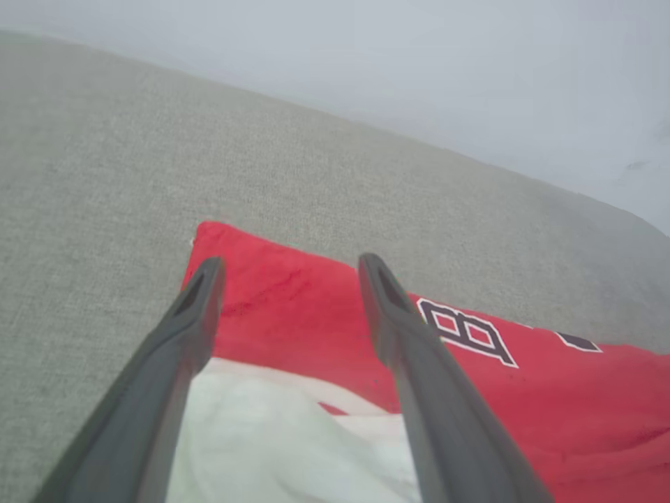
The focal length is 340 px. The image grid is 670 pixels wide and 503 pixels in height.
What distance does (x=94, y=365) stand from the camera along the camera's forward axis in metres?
0.151

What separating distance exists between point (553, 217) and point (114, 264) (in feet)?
1.481

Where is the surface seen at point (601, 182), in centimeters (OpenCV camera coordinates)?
(57.1, -14.9, 76.5)

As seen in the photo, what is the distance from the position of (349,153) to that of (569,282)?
0.802 ft

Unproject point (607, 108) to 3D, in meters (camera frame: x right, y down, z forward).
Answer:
(0.485, -0.255, 0.627)

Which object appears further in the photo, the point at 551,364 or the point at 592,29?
the point at 592,29

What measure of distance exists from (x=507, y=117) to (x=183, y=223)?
0.612 metres

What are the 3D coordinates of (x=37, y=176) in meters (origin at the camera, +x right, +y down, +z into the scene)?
(-0.188, -0.047, 0.198)

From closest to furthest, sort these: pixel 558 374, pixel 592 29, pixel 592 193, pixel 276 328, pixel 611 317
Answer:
pixel 276 328 → pixel 558 374 → pixel 611 317 → pixel 592 29 → pixel 592 193

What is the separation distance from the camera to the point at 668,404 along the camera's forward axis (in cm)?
26.7

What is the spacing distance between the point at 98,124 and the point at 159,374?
265 mm

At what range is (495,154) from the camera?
0.684 m

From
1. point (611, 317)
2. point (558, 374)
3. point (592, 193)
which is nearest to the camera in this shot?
point (558, 374)

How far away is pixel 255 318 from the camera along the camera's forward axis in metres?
0.196

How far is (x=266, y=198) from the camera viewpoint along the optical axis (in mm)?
260

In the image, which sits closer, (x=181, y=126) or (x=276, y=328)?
(x=276, y=328)

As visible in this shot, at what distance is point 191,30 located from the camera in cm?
46.6

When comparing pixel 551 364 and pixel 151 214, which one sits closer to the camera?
pixel 151 214

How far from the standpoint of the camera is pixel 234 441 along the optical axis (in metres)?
0.156

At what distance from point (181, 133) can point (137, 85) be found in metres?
0.087

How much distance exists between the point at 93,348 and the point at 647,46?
810 mm

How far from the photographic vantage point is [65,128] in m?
0.233

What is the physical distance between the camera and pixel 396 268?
0.262m
